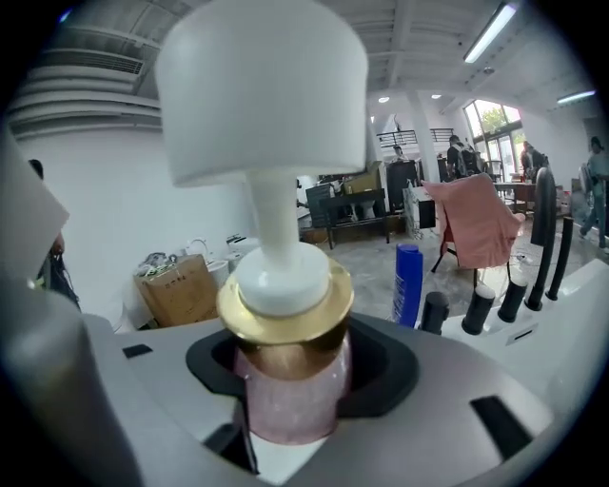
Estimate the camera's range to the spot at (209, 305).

About 1.17 m.

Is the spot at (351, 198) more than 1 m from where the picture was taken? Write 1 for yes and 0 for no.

1

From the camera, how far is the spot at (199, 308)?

Estimated at 1.07 m.

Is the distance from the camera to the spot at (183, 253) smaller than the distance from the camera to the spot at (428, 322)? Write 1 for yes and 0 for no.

0

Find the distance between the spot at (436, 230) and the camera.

I'd estimate 1.82 m.

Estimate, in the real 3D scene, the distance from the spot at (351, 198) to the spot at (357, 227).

About 0.60 m apart.

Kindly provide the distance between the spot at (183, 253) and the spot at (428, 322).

They're about 2.31 m apart.

